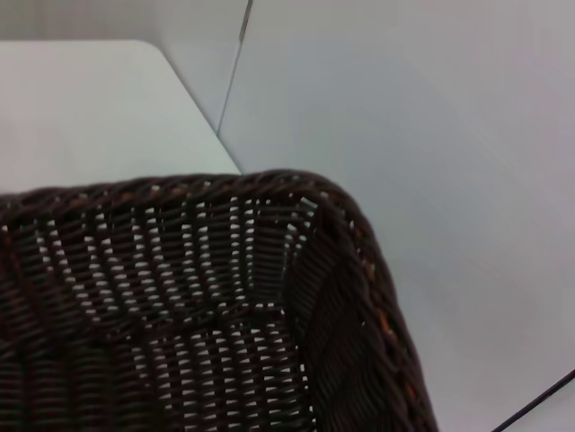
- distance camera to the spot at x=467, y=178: 33.4 cm.
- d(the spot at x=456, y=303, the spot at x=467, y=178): 8.5 cm.
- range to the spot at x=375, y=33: 37.6 cm.
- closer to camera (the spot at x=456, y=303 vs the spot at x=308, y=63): The spot at x=456, y=303.
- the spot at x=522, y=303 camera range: 31.9 cm.
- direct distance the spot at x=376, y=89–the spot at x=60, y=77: 37.0 cm.
